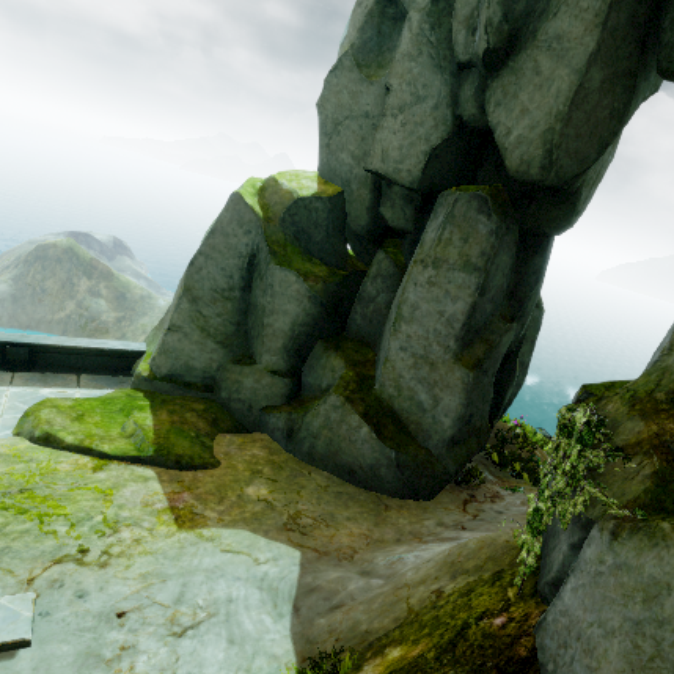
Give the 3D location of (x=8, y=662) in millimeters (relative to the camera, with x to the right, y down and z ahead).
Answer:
(-3860, 3867, 5909)

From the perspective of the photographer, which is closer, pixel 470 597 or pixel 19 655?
pixel 470 597

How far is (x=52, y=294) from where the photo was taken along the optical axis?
4740 centimetres

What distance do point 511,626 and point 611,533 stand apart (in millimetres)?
1548

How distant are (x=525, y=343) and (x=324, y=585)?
10.2 m

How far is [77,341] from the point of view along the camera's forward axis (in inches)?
600

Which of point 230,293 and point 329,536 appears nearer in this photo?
point 329,536

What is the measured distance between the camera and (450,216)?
11.2 metres

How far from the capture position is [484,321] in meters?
11.1

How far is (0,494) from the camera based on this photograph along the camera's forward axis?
8.72 metres

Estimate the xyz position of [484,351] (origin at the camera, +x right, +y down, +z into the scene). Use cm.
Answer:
(331, 34, 1093)

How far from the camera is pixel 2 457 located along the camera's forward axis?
9.72m

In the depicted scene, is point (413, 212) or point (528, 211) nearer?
point (528, 211)

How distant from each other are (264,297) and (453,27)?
280 inches

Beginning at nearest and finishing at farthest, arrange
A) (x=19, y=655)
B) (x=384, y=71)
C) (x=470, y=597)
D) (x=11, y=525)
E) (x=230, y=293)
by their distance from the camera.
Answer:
(x=470, y=597) → (x=19, y=655) → (x=11, y=525) → (x=384, y=71) → (x=230, y=293)

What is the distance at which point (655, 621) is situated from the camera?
133 inches

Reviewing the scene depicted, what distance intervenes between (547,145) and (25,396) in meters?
13.3

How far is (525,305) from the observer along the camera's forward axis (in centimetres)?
1166

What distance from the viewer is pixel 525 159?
9.92m

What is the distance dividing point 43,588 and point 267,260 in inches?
334

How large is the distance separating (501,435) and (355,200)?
7982 millimetres

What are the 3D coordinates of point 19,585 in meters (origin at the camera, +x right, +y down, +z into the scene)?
(-4.33, 3.45, 7.00)

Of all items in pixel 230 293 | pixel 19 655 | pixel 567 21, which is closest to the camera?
pixel 19 655
